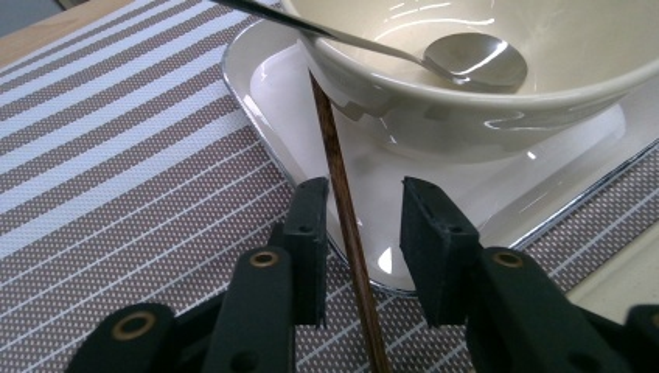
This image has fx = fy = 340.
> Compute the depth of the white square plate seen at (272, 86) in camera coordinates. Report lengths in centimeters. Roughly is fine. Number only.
17
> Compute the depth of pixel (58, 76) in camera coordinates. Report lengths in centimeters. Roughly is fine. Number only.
19
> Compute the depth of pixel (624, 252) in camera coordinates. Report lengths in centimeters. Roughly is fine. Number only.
12
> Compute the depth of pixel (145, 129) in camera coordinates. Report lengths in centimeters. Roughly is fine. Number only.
17
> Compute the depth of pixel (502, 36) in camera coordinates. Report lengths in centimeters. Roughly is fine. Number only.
15
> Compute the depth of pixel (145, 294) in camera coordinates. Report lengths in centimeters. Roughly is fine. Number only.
13
